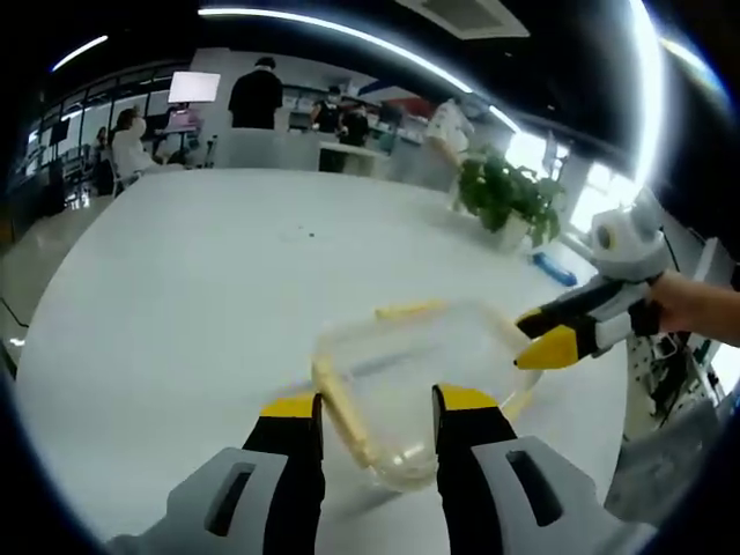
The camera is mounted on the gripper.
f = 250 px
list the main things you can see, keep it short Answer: A white table, a clear container with yellowish edges, two grippers with yellow tips, a potted plant, a blue object, a screen, ceiling lights and several people.
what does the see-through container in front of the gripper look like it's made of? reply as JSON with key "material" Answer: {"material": "clear plastic"}
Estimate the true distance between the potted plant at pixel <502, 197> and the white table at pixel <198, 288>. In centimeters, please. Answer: 71.5
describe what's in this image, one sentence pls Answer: A gripper with yellow-tipped fingers is over a clear container on a white table, with a second hand-held gripper at the right and people in the room behind.
